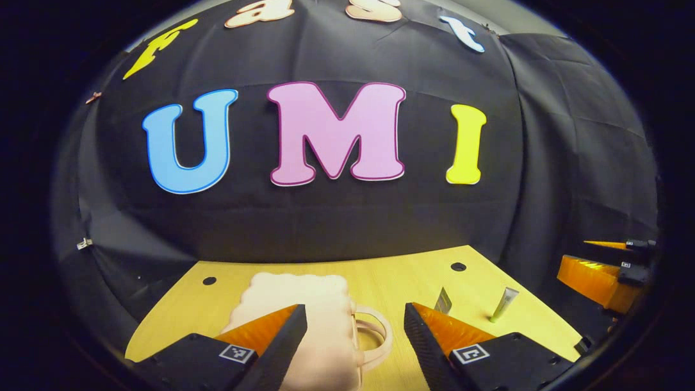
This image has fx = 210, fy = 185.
Who's closer to the camera, point (x=378, y=341) or point (x=442, y=116)?
Answer:
Point (x=378, y=341)
Tell me the distance from the viewpoint to point (x=198, y=279).
Answer:
Approx. 20.9 in
How far away does point (x=383, y=258) sit from the point where this was shot?
Answer:
Approx. 26.9 in
checking depth order, point (x=433, y=172) or point (x=298, y=81) nearer the camera?
Answer:
Point (x=298, y=81)
How far is point (x=298, y=81) away from point (x=378, y=341)?
Answer:
Approx. 27.7 in
Estimate how far point (x=408, y=193) lies from point (x=198, y=279) in the physical scene.
Answer:
Approx. 31.3 in
